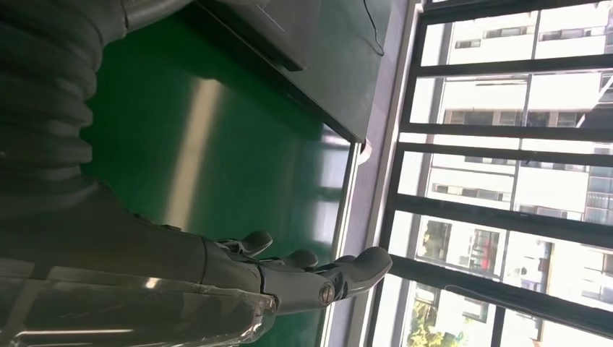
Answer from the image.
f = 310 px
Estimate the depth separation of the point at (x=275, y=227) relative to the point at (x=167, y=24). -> About 20.0 cm further away.
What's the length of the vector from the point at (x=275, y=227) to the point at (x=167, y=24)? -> Around 31.7 cm.
